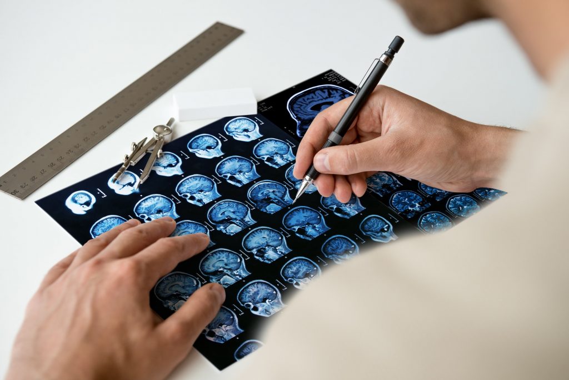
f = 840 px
Check the length of the white eraser block at (214, 103). In mm, please. Answer in a sentence.

The true length of the white eraser block at (214, 103), not its pixel size, is 63mm.

Report the depth value at the white eraser block at (214, 103). In mm, please. Answer in a sentence.

The white eraser block at (214, 103) has a depth from the camera of 643mm.

